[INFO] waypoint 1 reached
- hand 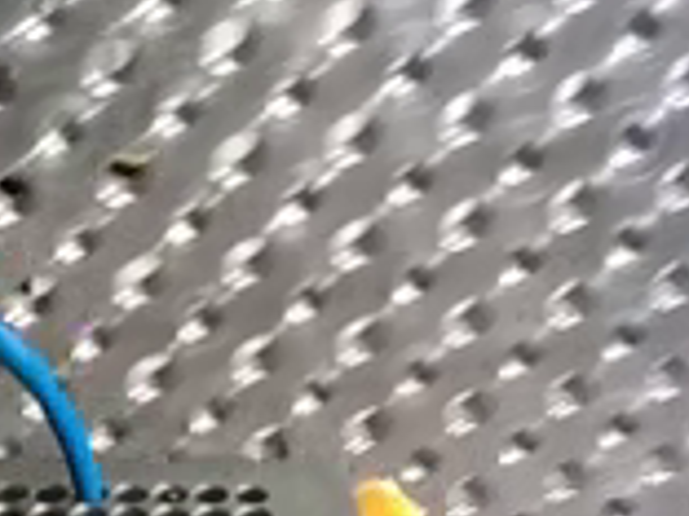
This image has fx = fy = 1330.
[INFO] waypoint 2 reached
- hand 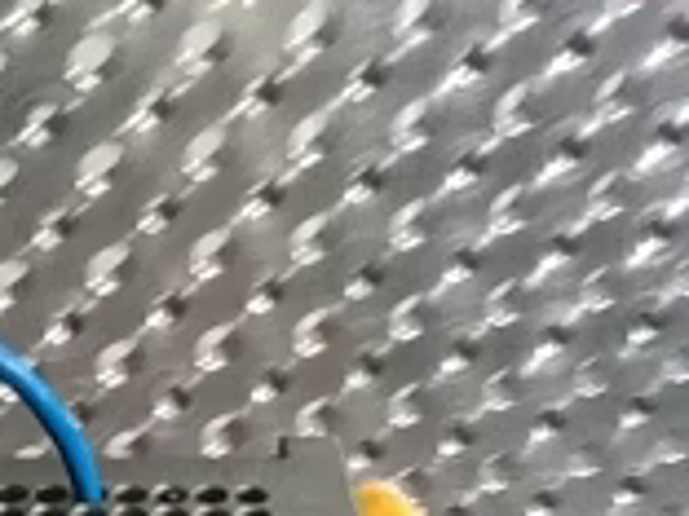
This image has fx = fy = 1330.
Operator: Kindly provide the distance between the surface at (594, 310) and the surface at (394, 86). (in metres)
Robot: 0.068
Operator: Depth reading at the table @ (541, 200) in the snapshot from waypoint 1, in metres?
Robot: 0.252
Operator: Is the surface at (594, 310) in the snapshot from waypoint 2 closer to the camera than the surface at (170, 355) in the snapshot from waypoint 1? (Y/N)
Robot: N
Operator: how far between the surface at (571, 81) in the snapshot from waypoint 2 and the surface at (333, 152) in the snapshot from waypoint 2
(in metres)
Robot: 0.047
